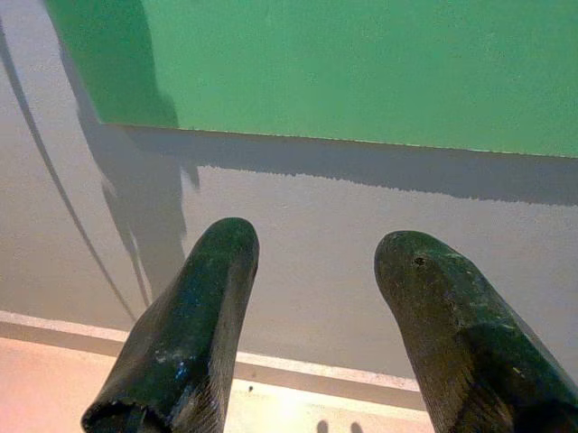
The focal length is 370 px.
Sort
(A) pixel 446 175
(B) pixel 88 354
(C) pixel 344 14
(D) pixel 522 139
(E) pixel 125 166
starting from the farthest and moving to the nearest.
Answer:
1. (B) pixel 88 354
2. (E) pixel 125 166
3. (A) pixel 446 175
4. (D) pixel 522 139
5. (C) pixel 344 14

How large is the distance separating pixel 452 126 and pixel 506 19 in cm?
6.9

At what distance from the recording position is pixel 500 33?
208 millimetres

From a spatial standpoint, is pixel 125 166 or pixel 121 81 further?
pixel 125 166

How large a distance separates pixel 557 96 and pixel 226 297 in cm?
25.3

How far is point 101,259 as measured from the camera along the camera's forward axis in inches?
19.14

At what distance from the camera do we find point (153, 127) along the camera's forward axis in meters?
0.318

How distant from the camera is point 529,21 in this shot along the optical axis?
202 millimetres

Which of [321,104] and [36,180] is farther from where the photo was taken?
[36,180]

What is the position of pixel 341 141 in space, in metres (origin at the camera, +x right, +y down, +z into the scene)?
(0.042, -0.057, 0.291)

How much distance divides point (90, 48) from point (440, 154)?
0.890 ft

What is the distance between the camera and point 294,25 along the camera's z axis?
22.5cm

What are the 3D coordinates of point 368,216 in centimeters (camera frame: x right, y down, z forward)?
(7.4, 0.3, 34.2)

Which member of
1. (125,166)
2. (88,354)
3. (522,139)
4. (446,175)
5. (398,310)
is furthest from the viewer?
(88,354)

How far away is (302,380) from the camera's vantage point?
63.4cm

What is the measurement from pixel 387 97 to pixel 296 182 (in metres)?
0.116

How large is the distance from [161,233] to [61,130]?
145 millimetres

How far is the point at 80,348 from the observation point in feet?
2.368

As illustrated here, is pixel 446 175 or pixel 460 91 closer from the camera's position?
pixel 460 91

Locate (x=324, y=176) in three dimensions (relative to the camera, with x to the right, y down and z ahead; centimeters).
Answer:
(3.1, -3.2, 31.9)

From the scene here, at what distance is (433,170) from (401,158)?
0.028 metres

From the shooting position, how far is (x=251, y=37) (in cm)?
23.5

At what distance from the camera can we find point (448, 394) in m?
0.066
